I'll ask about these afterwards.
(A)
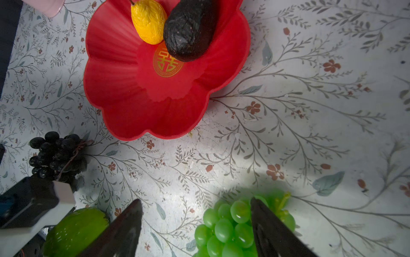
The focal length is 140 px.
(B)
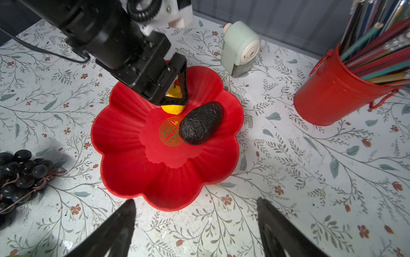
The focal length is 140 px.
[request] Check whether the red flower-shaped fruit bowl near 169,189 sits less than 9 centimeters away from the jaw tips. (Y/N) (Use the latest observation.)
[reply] N
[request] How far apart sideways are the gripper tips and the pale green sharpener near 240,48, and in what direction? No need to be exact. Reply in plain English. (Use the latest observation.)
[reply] 9 centimeters right, more or less.
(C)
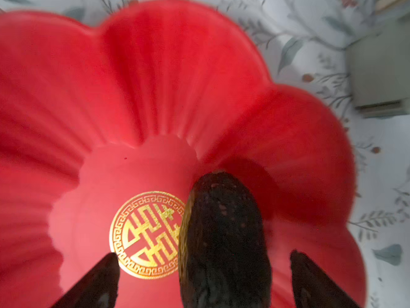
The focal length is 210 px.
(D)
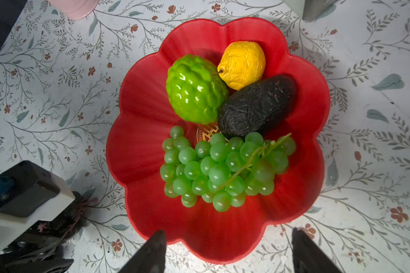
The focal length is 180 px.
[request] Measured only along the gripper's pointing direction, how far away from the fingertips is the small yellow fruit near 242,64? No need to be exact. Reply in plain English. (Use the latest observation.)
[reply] The small yellow fruit near 242,64: 14 centimeters.
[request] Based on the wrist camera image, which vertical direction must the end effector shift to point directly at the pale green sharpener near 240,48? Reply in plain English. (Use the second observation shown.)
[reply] Up, as the camera sees it.
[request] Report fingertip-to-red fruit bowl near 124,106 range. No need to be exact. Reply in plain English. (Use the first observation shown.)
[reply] Something like 19 centimeters.
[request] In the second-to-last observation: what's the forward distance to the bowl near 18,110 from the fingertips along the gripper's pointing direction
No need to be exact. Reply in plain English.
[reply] 5 centimeters forward.
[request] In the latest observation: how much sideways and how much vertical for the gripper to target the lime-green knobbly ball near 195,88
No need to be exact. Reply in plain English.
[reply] 3 centimeters left and 5 centimeters up, roughly.
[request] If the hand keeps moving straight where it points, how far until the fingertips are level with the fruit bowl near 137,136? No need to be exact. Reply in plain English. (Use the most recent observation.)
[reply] 16 centimeters.
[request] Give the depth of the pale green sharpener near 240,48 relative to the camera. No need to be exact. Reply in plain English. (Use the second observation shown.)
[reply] 28 centimeters, roughly.
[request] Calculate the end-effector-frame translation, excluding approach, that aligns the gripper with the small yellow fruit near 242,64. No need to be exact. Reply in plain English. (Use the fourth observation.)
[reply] 2 centimeters right and 7 centimeters up, roughly.
